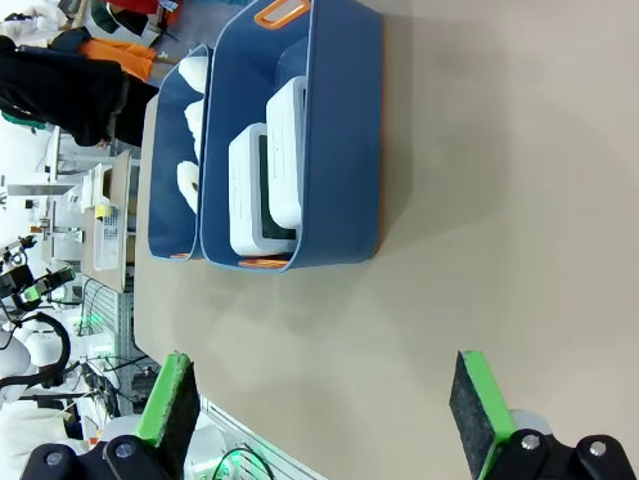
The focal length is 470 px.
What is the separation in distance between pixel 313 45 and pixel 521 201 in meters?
0.21

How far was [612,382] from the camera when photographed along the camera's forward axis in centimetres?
24.8

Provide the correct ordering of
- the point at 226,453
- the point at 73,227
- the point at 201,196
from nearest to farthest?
1. the point at 201,196
2. the point at 226,453
3. the point at 73,227

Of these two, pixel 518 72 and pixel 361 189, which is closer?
pixel 518 72

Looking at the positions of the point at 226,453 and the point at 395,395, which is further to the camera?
the point at 226,453

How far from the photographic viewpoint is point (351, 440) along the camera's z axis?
44.2 cm

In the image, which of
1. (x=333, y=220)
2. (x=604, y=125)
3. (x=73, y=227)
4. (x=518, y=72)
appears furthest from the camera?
(x=73, y=227)

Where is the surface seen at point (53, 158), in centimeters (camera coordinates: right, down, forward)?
(-221.2, -67.4, 340.8)

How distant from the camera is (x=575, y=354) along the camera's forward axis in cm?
27.2

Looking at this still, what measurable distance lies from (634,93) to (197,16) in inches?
140.73

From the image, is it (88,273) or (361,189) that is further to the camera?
(88,273)

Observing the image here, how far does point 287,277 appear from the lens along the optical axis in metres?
0.54

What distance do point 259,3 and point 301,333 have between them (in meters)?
0.37

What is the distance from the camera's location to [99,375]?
1.94m

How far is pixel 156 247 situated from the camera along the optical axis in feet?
2.21

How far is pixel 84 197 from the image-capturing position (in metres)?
2.25

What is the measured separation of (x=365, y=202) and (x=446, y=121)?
0.326ft

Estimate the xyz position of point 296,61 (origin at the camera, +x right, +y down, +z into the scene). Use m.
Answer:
(-0.027, -0.214, 0.532)

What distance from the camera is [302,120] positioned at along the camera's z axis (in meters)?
0.40

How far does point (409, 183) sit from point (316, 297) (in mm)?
169

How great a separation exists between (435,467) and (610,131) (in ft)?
0.97

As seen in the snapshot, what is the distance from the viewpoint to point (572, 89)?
278 mm

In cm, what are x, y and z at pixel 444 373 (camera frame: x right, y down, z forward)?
(10.1, 10.8, 36.0)
